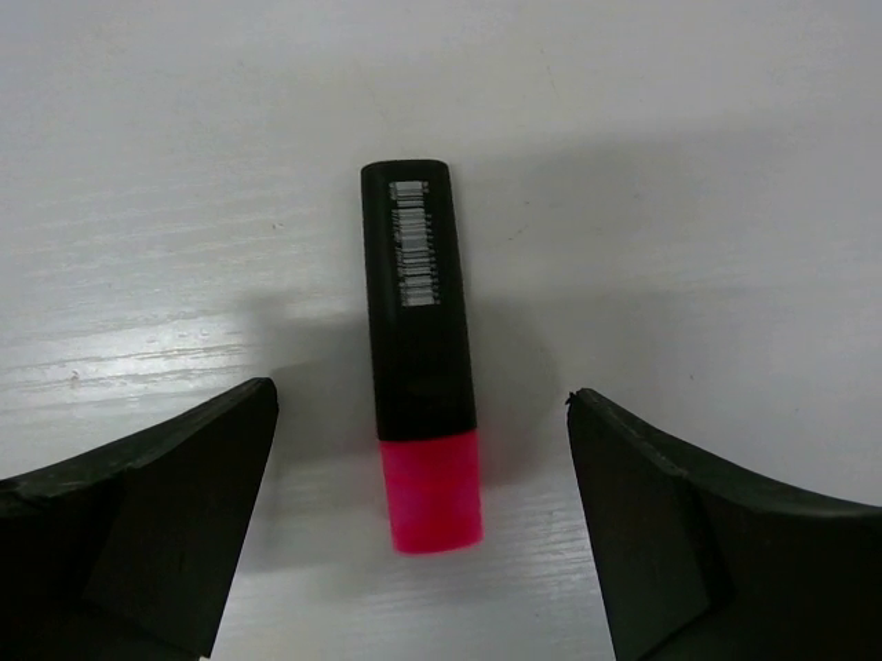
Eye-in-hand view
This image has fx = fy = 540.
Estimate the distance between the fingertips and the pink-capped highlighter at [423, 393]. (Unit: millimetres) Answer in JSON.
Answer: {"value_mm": 8}
